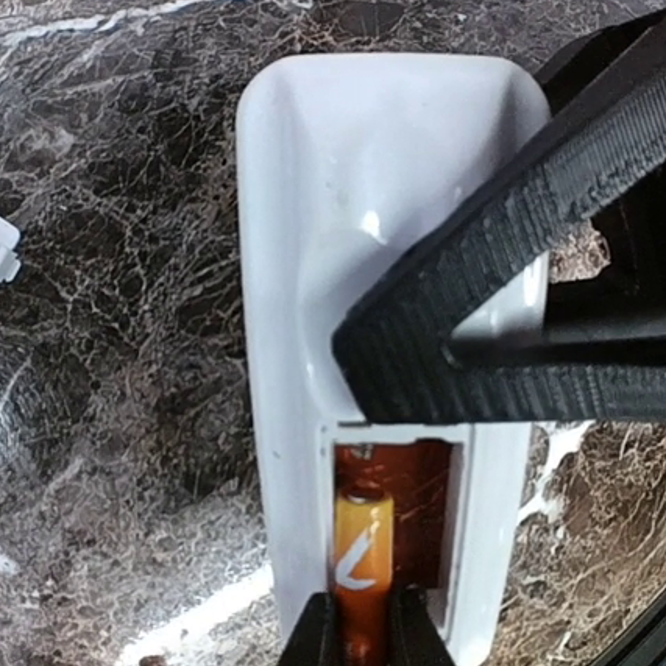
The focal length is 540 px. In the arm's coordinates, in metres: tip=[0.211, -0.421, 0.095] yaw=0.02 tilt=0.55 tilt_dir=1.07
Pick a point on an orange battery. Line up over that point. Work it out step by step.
Orange battery: pixel (362, 509)
Going straight down, the gripper lands at: (364, 611)
Error right in the picture: about -0.003 m
Error up in the picture: about 0.024 m
Picture right, in the arm's axes = (cos(yaw), sin(yaw)) = (cos(0.02), sin(0.02)) = (1.000, 0.020)
Picture up, in the arm's axes = (-sin(yaw), cos(yaw)) = (-0.020, 1.000)
Move = error right * picture right + error up * picture up = -0.003 * (1.000, 0.020) + 0.024 * (-0.020, 1.000) = (-0.003, 0.024) m
Goal = tip + move = (0.211, -0.421) + (-0.003, 0.024) = (0.208, -0.397) m
Length of the move = sqrt((-0.003)^2 + 0.024^2) = 0.024 m
Lined up before the move (within 0.02 m)? 0.024 >= 0.02, so no
